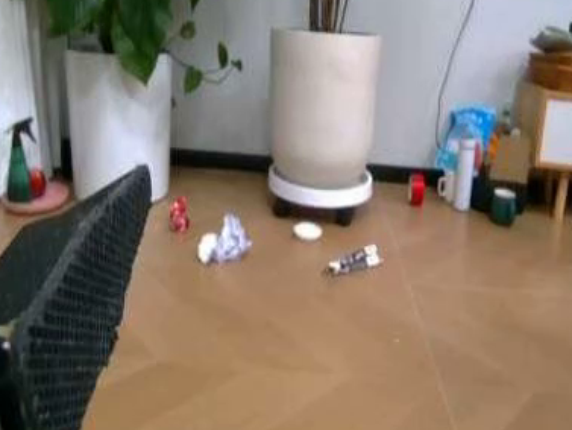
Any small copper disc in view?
No.

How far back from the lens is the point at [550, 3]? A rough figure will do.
2.0 m.

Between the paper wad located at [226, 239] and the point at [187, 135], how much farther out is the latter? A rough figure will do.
0.8 m.

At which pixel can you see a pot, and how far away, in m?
[323, 111], 1.6 m

